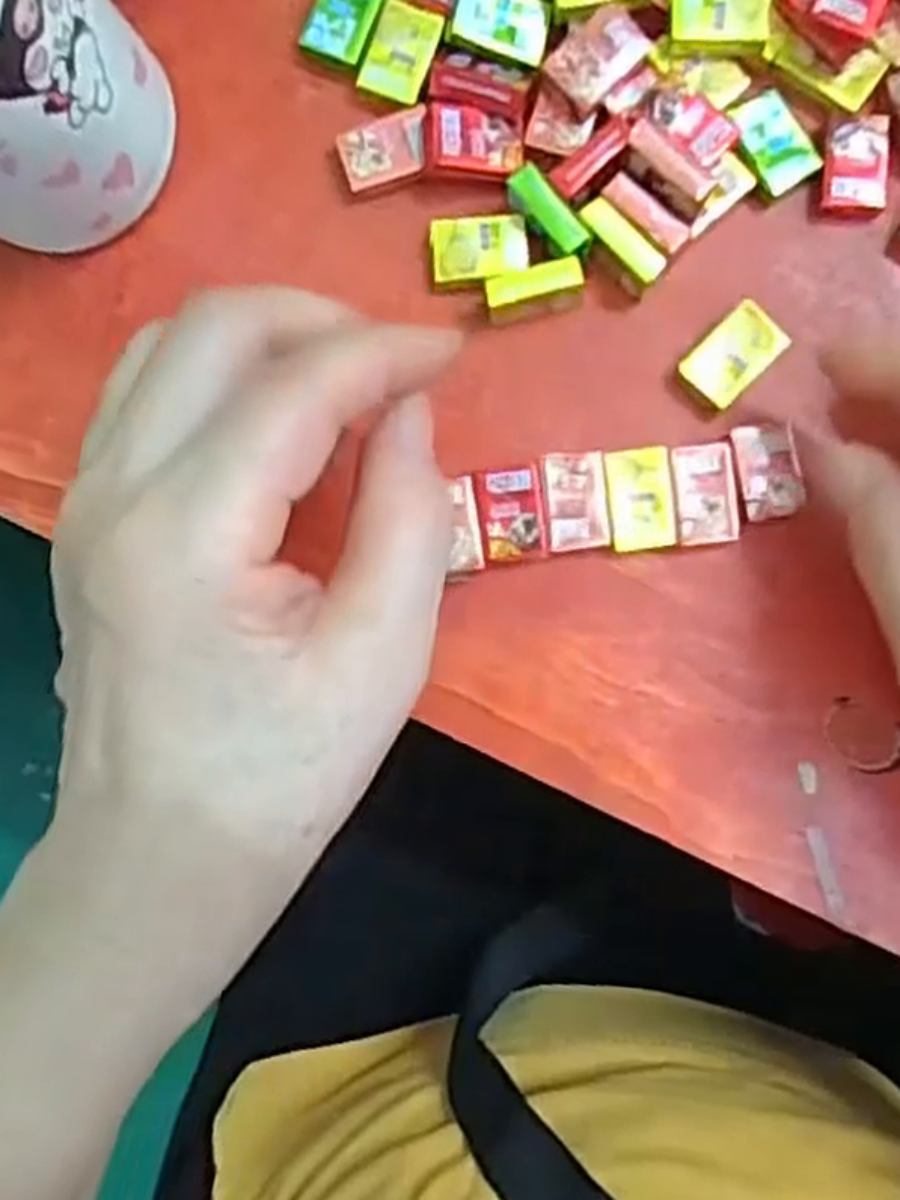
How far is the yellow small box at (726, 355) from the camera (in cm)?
28.7
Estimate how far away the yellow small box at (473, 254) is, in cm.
28.8
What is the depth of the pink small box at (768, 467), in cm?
28.4
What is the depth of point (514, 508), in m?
0.28
